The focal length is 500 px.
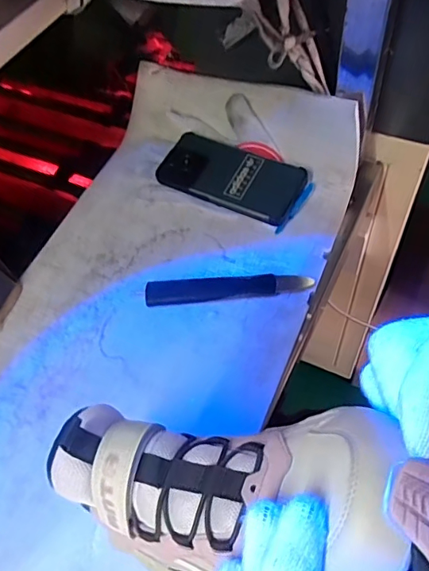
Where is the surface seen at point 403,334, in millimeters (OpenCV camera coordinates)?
(84, 22, 222)

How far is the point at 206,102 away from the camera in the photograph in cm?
61.8

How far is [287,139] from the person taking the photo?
1.896 feet

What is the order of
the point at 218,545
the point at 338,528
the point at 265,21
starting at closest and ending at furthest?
the point at 338,528, the point at 218,545, the point at 265,21

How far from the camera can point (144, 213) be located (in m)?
0.583

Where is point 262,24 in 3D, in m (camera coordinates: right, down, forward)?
(0.043, -0.233, 0.449)

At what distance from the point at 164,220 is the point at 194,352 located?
16.8 cm

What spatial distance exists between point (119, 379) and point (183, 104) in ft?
1.164

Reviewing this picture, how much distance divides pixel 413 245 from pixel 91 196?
93.0 centimetres

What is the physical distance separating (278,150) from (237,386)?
281mm

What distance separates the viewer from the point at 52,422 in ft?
1.509

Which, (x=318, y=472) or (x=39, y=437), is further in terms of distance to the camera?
(x=39, y=437)

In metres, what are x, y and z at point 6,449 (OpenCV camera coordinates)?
(-0.185, 0.146, 0.449)

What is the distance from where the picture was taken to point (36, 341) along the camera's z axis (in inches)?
19.86

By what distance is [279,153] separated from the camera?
58.3 cm

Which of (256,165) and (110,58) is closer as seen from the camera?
(256,165)

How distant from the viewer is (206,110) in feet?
2.032

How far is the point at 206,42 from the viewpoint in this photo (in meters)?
0.602

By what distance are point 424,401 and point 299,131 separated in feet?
1.473

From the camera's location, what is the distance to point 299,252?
1.763ft

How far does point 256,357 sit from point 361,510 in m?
0.297

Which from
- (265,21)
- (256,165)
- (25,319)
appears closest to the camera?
(265,21)

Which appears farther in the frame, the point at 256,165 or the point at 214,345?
the point at 256,165
